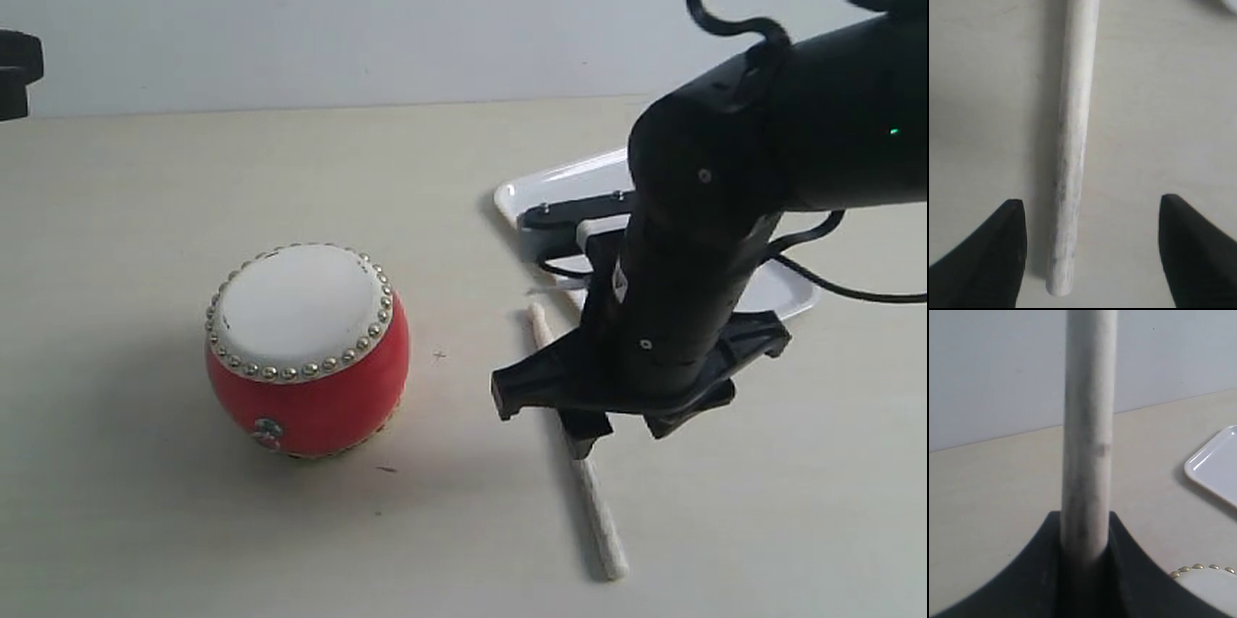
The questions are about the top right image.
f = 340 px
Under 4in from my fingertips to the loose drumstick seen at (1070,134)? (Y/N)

Y.

